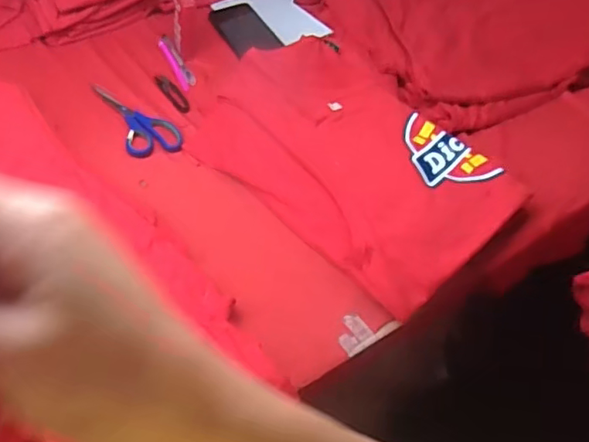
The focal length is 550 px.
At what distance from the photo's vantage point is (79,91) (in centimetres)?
75.8

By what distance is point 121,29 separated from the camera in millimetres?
901

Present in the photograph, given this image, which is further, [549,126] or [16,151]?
[549,126]

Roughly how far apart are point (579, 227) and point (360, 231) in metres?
0.341

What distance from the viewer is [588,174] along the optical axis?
823mm

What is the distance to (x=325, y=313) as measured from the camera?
1.992 feet

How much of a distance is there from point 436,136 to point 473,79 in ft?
0.660

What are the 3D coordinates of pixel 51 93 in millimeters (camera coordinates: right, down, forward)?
(-349, -183, 733)

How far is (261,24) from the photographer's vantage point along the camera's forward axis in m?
0.975

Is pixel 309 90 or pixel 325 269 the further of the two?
pixel 309 90

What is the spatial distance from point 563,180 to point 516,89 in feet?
0.665

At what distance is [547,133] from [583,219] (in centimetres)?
15.4

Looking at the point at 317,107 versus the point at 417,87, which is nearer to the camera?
the point at 317,107

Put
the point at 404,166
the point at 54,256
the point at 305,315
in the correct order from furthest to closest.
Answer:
the point at 404,166 > the point at 305,315 > the point at 54,256

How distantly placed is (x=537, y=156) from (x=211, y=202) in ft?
1.528

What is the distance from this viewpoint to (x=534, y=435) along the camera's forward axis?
0.989 m

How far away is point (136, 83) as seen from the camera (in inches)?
31.87

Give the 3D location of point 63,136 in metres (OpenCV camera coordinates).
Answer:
(-0.310, -0.114, 0.690)

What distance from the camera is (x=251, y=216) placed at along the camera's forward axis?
0.676 metres

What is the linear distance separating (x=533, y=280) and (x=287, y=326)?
0.591 meters

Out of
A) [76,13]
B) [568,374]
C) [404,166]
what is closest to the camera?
[404,166]

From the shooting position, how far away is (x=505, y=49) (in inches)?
39.16

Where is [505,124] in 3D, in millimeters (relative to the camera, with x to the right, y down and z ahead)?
(300, -143, 889)
